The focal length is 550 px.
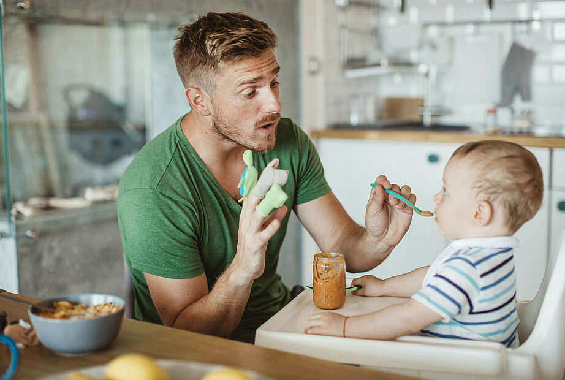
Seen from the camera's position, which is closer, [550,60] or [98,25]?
[98,25]

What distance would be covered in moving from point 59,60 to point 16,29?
24 centimetres

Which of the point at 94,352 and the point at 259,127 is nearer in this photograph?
the point at 94,352

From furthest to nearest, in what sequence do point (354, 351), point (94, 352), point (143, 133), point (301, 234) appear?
point (301, 234)
point (143, 133)
point (354, 351)
point (94, 352)

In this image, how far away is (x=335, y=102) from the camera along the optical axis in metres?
3.45

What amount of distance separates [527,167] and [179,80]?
1.93 metres

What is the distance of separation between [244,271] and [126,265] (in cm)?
42

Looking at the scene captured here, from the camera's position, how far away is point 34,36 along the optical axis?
209 centimetres

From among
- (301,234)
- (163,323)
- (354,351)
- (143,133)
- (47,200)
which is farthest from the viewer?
(301,234)

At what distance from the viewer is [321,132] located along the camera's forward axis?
3152 mm

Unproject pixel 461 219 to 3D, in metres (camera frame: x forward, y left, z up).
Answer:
(1.06, -0.34, -0.06)

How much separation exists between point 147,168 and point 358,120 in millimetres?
2415

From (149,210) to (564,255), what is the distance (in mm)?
868

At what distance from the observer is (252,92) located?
143 centimetres

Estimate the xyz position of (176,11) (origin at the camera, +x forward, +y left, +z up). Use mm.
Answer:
(2490, 475, 799)

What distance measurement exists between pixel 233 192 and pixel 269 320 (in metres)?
0.50

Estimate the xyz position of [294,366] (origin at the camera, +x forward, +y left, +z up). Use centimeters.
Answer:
(74, -2, -23)

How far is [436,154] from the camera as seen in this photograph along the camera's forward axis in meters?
2.78

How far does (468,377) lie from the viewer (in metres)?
0.90

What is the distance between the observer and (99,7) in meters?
2.25

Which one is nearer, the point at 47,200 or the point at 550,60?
the point at 47,200

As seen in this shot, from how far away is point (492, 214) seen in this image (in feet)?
3.36

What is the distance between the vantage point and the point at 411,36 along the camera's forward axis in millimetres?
3635
